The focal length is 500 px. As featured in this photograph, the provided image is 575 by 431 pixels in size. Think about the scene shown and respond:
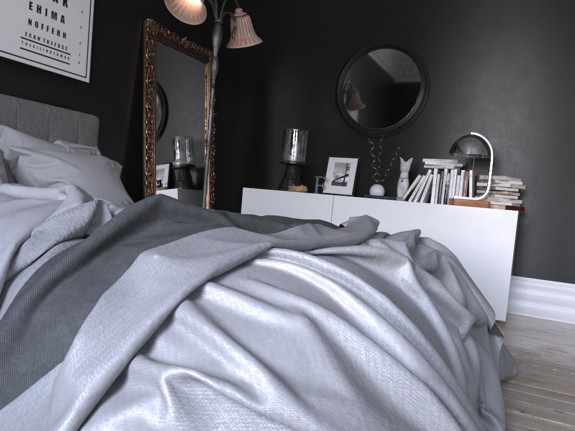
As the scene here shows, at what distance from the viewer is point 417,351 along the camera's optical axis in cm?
112

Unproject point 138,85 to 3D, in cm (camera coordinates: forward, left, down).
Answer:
(412, 123, -116)

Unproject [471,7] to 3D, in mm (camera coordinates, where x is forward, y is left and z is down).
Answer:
(4442, -1646, -1945)

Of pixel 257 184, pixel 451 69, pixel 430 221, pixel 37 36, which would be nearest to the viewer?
pixel 37 36

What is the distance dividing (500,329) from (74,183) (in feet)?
10.1

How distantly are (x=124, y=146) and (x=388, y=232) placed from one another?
7.48ft

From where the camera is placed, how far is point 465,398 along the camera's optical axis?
1256mm

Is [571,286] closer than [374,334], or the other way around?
[374,334]

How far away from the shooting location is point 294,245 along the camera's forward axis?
145 cm

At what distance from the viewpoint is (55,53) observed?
11.0 ft

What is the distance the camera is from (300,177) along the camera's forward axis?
5.20m

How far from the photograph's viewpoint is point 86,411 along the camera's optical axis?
0.90 m

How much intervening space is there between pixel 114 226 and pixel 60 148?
2.07 meters

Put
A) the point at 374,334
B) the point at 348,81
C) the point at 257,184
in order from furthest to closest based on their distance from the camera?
the point at 257,184 → the point at 348,81 → the point at 374,334

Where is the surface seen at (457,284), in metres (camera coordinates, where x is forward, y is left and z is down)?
(2.05, -0.70, 0.24)

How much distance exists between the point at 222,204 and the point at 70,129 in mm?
2226

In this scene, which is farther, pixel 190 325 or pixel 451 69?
pixel 451 69

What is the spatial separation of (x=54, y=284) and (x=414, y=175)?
3956 mm

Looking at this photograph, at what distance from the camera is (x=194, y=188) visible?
15.4 feet

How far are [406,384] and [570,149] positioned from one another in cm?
386

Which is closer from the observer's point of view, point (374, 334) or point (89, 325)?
point (89, 325)

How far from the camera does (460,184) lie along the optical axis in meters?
4.20

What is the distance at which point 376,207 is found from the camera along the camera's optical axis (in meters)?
4.18
